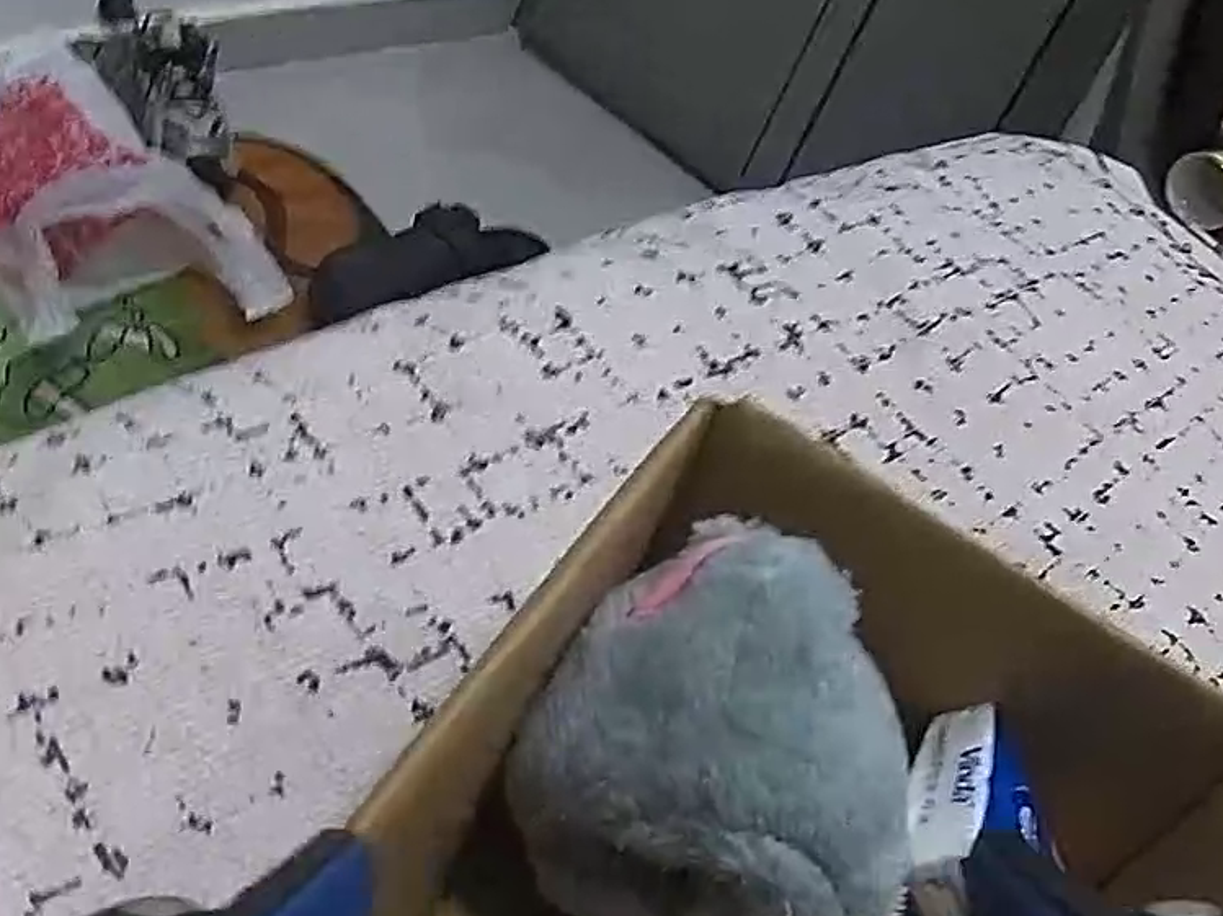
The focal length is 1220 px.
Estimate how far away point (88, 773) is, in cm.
23.6
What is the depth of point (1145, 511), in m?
0.448
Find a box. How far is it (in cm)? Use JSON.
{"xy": [1161, 786], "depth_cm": 26.3}
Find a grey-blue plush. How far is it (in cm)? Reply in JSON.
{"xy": [707, 764], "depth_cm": 20.6}
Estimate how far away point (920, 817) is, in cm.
24.2
